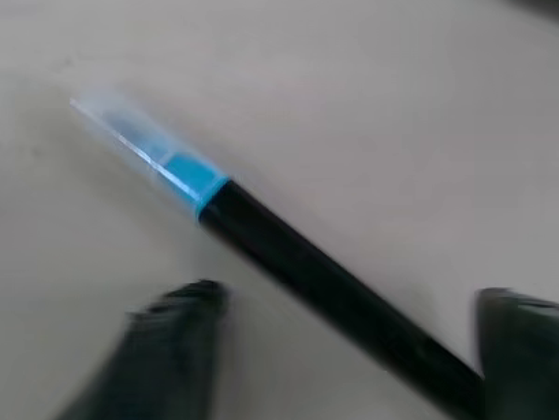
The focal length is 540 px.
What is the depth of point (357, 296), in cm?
10.0
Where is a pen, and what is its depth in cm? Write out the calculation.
Location: (222, 205)
Endpoints: (85, 97), (484, 413)
Span in pixels = √((484 − 85)² + (413 − 97)²) = 509 px
True span ≈ 9.7 cm
Depth = focal length × true span / span in pixels = 540 × 9.7 / 509 = 10.3 cm
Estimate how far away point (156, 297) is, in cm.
9.9
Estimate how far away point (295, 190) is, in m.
0.108
